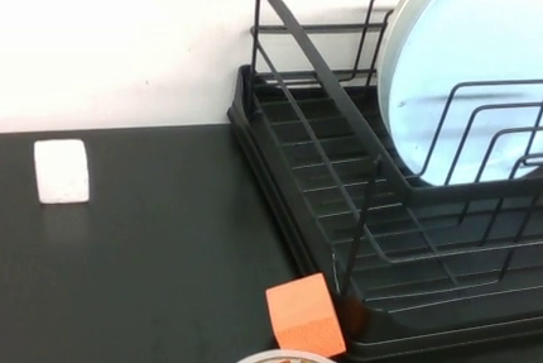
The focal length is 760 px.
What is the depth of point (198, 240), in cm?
56.4
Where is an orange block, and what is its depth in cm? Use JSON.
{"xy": [304, 321], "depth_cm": 46.5}
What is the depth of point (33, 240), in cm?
53.9
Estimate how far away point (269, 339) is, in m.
0.500
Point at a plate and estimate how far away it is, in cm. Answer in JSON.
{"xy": [532, 30], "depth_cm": 59.1}
